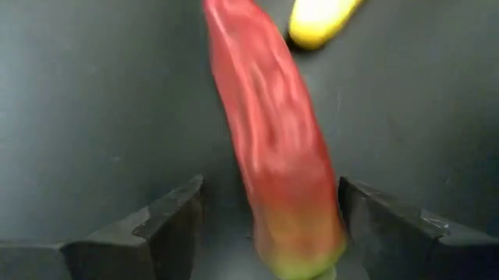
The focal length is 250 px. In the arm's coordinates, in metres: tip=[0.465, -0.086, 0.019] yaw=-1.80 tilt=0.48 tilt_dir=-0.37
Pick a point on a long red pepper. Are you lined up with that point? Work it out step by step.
Long red pepper: at (272, 148)
Going straight down, the gripper lands at: (275, 186)
Gap right in the picture ≈ -0.004 m
Gap up in the picture ≈ 0.016 m
Picture right, in the arm's axes = (cos(yaw), sin(yaw)) = (cos(-1.80), sin(-1.80)) = (-0.227, -0.974)
Picture up, in the arm's axes = (-sin(yaw), cos(yaw)) = (0.974, -0.227)
Move = gap right × picture right + gap up × picture up = -0.004 × (-0.227, -0.974) + 0.016 × (0.974, -0.227) = (0.016, 0.000) m
New position = tip + move = (0.465, -0.086) + (0.016, 0.000) = (0.481, -0.086) m
Distance to move = √(0.016² + 0.000²) = 0.016 m
Lined up (within 0.02 m)? 0.016 < 0.02, so yes
